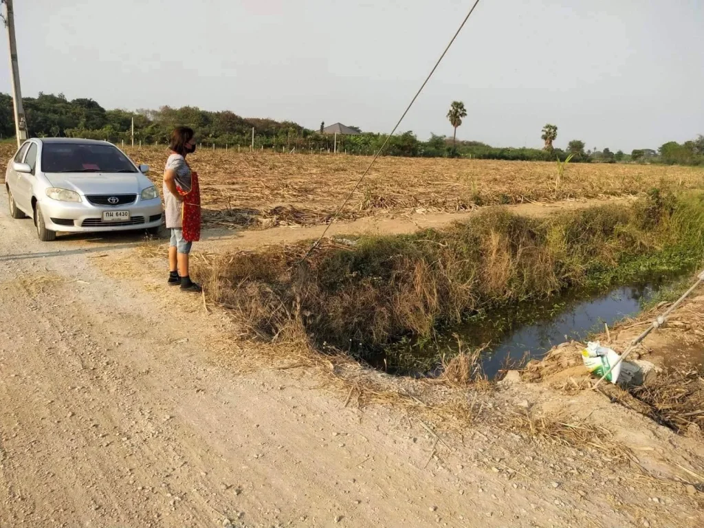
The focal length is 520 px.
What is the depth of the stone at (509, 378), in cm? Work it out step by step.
Endpoints: (498, 382), (520, 382)
Real size ≈ 20.6 cm
Size in the image = 520 - 498 = 22 px
Depth = focal length × real size / size in the image = 520 × 20.6 / 22 = 486.9 cm
